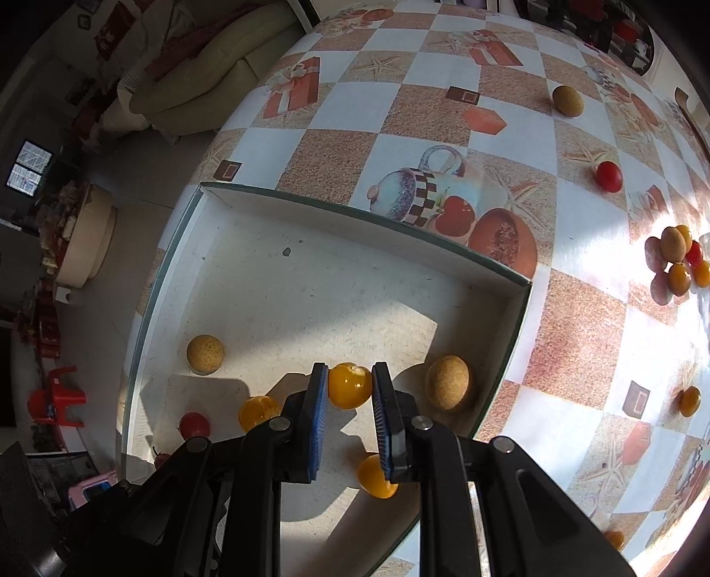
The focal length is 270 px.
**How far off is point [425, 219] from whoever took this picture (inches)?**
5.8 in

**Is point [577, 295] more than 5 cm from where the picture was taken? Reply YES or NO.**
YES

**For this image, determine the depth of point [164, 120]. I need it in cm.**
89.6 cm

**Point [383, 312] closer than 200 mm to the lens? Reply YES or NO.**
YES

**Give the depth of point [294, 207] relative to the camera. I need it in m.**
0.144 m

